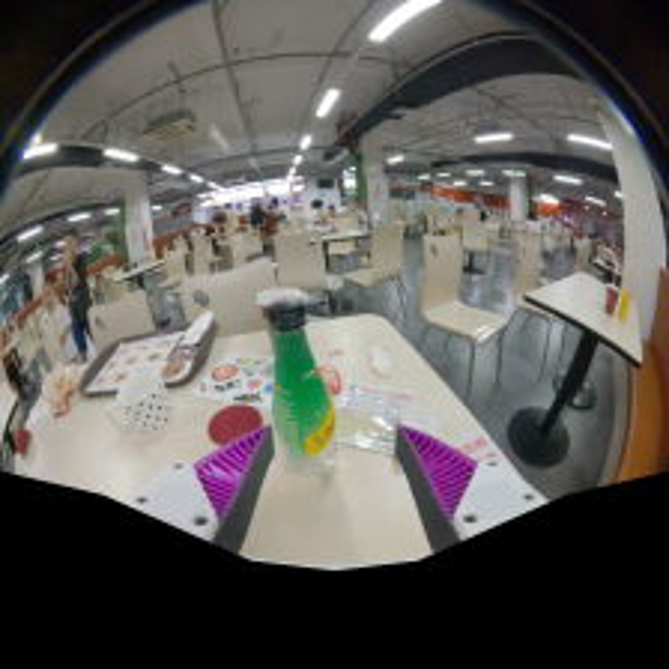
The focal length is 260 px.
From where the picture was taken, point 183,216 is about 19.3 feet away.
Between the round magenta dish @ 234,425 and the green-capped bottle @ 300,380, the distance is 0.8 feet.
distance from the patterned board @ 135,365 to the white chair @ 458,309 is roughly 5.2 feet
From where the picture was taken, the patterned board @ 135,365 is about 1.6 feet away.
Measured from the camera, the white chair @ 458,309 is 4.8 feet away.
